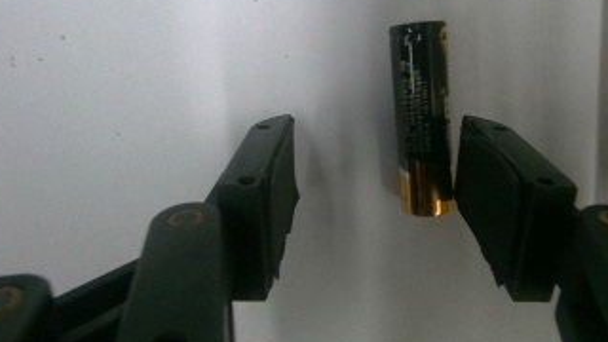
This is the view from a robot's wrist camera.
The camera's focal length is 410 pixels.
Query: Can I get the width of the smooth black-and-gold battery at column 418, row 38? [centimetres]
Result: 1.3
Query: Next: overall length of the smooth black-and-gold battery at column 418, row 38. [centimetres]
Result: 4.8
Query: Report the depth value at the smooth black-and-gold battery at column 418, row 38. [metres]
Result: 0.098
